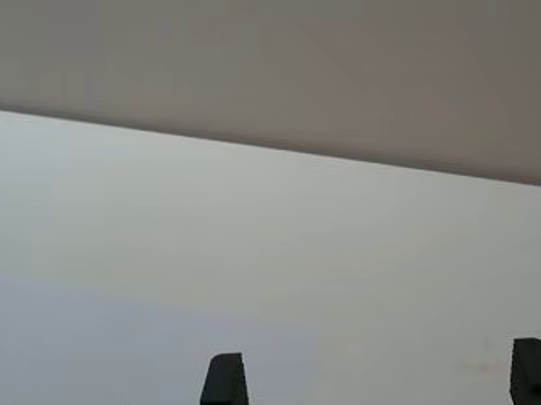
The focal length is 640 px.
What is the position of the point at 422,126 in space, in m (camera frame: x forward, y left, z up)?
(0.461, -0.113, 0.057)

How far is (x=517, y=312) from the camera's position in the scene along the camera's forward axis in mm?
349

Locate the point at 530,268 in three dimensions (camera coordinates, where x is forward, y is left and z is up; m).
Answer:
(0.377, -0.161, -0.041)

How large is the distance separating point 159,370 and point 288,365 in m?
0.064

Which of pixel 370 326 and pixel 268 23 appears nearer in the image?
pixel 370 326

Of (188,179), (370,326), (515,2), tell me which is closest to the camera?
(370,326)

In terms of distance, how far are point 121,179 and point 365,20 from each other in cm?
20.2

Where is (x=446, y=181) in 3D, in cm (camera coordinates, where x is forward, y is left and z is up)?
(45.4, -12.9, 1.6)

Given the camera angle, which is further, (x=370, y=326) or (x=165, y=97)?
(x=165, y=97)

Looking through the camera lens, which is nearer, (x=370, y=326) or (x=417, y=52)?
(x=370, y=326)

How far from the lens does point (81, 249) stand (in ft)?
1.315

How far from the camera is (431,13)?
1.369 feet

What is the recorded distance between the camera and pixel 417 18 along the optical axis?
1.381 ft

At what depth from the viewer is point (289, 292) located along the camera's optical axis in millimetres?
368

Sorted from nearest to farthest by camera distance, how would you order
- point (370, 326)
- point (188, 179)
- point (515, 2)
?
point (370, 326)
point (515, 2)
point (188, 179)

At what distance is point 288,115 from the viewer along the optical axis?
0.488m

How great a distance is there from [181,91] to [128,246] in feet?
0.496

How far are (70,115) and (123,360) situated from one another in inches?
10.77

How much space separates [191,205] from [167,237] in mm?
35

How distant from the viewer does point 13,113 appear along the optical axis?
54.4 centimetres

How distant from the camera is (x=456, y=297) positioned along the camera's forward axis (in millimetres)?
359

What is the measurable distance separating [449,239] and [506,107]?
11.2 centimetres

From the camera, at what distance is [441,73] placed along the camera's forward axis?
17.17 inches
